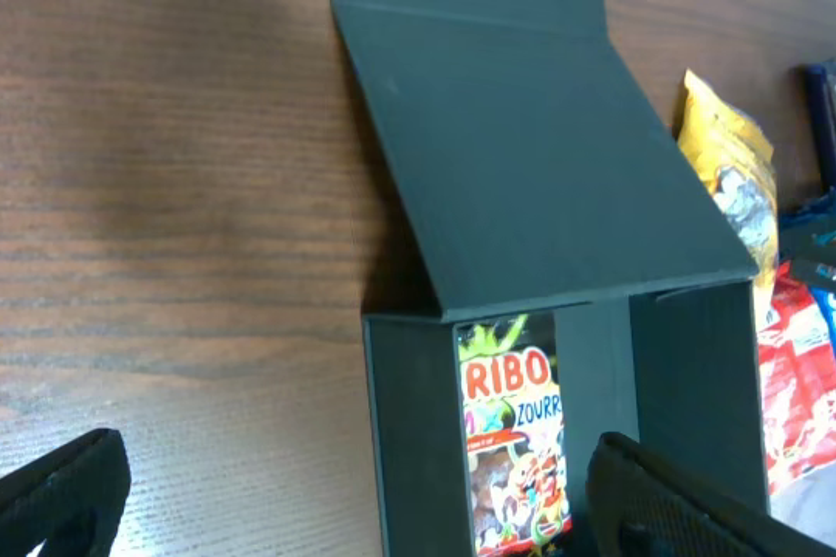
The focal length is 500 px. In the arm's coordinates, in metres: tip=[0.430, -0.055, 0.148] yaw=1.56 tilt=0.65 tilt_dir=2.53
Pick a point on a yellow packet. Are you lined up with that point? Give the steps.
Yellow packet: pixel (726, 147)
Going straight down, the gripper lands at: (221, 368)
Error right in the image ≈ 0.334 m
Error up in the image ≈ 0.145 m
Image right, in the arm's axes = (cos(yaw), sin(yaw)) = (cos(1.56), sin(1.56)) = (0.011, 1.000)
Image up, in the arm's axes = (-sin(yaw), cos(yaw)) = (-1.000, 0.011)
Move = error right · image right + error up · image up = 0.334 · (0.011, 1.000) + 0.145 · (-1.000, 0.011) = (-0.141, 0.336) m
Goal = tip + move = (0.430, -0.055) + (-0.141, 0.336) = (0.289, 0.281) m
Length of the move = √((-0.141)² + 0.336²) = 0.364 m
Lined up (within 0.02 m)? 0.364 ≥ 0.02, so no
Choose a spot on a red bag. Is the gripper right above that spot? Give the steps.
Red bag: pixel (799, 372)
Going straight down, the gripper lands at: (221, 368)
Error right in the image ≈ 0.407 m
Error up in the image ≈ -0.013 m
Image right, in the arm's axes = (cos(yaw), sin(yaw)) = (cos(1.56), sin(1.56)) = (0.011, 1.000)
Image up, in the arm's axes = (-sin(yaw), cos(yaw)) = (-1.000, 0.011)
Move = error right · image right + error up · image up = 0.407 · (0.011, 1.000) + (-0.013) · (-1.000, 0.011) = (0.017, 0.407) m
Goal = tip + move = (0.430, -0.055) + (0.017, 0.407) = (0.447, 0.352) m
Length of the move = √(0.017² + 0.407²) = 0.407 m
Lined up (within 0.02 m)? 0.407 ≥ 0.02, so no
